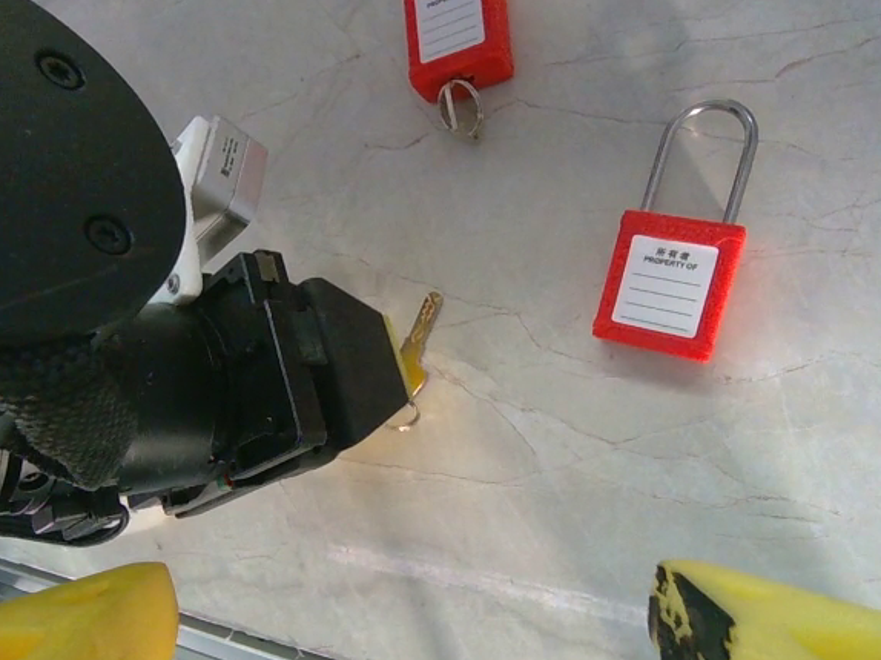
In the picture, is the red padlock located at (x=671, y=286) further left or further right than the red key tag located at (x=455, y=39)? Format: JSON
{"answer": "right"}
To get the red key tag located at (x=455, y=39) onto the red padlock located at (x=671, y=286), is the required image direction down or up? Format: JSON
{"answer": "down"}
